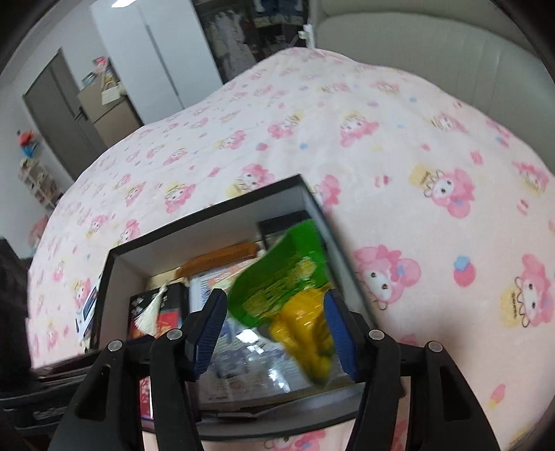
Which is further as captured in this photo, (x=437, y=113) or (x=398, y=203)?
(x=437, y=113)

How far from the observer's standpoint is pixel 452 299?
5.80 inches

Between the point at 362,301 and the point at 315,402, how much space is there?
0.420 ft

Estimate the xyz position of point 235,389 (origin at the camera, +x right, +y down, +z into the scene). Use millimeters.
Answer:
(-39, 151, 171)

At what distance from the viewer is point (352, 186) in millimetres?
297

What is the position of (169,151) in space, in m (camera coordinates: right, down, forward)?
(-0.350, -0.284, 0.606)

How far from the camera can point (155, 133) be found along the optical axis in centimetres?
78.8

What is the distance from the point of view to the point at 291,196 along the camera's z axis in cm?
25.7

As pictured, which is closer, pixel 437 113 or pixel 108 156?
pixel 437 113

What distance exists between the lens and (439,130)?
0.256 meters

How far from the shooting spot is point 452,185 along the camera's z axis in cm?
19.9

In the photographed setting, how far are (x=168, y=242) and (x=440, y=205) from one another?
35.0 cm

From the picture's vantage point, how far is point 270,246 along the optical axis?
0.249m

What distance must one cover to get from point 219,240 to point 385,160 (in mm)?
272

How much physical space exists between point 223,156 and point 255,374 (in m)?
0.455

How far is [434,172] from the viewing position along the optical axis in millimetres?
224

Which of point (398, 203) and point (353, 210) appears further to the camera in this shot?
point (353, 210)
